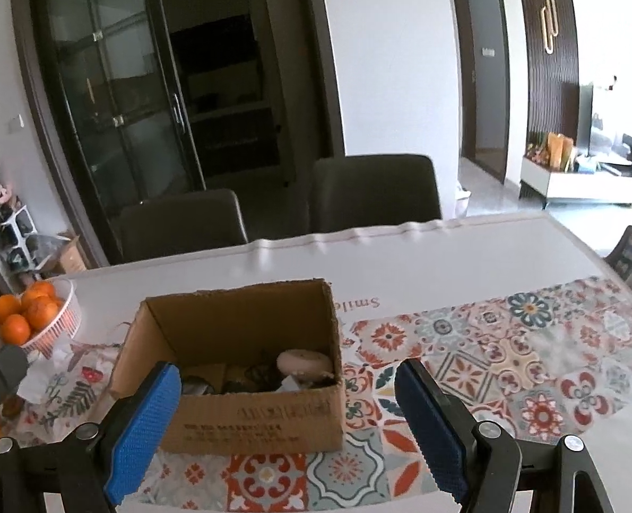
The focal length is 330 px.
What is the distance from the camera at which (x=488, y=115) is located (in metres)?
3.086

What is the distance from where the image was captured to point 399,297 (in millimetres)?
558

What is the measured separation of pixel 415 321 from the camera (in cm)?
50.5

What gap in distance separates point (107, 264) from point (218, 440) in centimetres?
190.2

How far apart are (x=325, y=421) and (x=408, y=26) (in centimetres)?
155.6

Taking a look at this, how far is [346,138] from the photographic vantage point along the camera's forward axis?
1.458m

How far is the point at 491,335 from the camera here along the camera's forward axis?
17.94 inches

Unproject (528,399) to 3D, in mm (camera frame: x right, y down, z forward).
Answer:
(298, 189, 349)

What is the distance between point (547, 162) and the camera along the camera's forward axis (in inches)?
81.84

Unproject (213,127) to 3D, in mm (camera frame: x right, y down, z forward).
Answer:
(-969, -1267, 2903)

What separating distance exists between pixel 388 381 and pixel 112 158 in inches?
69.04

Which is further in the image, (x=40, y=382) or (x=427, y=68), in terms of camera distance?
(x=427, y=68)

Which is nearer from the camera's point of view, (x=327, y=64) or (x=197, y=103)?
(x=327, y=64)

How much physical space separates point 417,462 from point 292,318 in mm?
238

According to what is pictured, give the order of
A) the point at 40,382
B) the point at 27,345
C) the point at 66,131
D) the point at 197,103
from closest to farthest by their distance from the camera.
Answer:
the point at 40,382, the point at 27,345, the point at 66,131, the point at 197,103

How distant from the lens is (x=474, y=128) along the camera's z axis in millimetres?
3335

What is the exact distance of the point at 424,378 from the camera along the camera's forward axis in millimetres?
93
